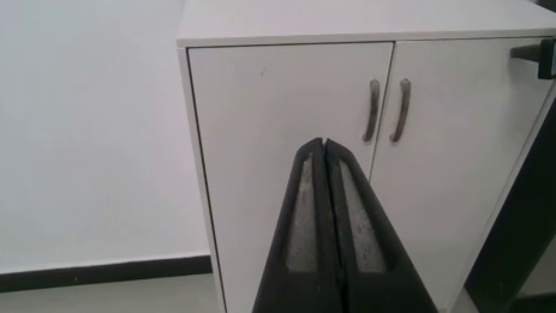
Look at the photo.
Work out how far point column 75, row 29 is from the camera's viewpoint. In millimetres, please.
approximately 684 mm
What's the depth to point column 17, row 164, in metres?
approximately 0.820 m
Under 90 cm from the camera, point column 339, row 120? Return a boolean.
true
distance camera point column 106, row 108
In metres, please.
approximately 0.770 m
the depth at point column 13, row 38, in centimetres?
approximately 68.2 cm
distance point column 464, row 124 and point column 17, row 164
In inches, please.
approximately 33.1 in
